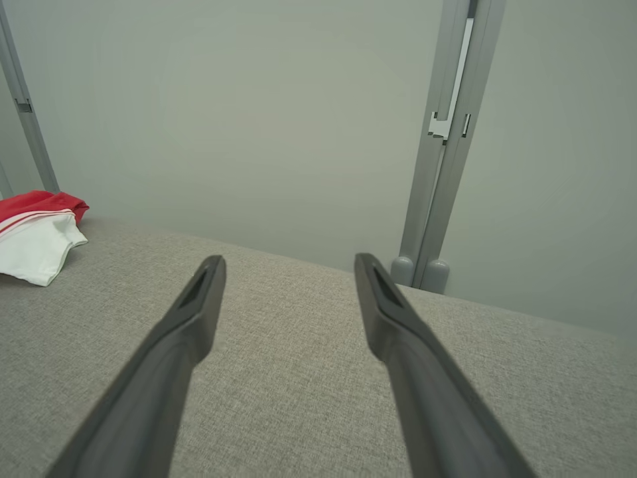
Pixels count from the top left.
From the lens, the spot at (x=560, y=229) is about 20.4 in away.
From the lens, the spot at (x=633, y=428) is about 8.3 in away.
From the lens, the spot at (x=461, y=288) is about 23.9 in away.
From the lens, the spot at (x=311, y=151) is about 22.0 in away.
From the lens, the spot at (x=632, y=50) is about 15.9 in away.
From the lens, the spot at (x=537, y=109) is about 18.1 in away.
